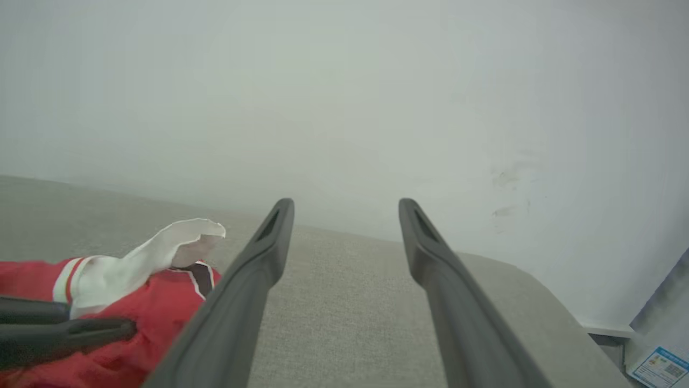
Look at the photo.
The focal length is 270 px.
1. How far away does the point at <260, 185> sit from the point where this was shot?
Looks like 633mm.
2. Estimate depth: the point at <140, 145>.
620mm or so.
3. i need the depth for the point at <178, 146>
That's 612mm.
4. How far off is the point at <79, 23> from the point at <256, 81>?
About 407mm, straight-line.
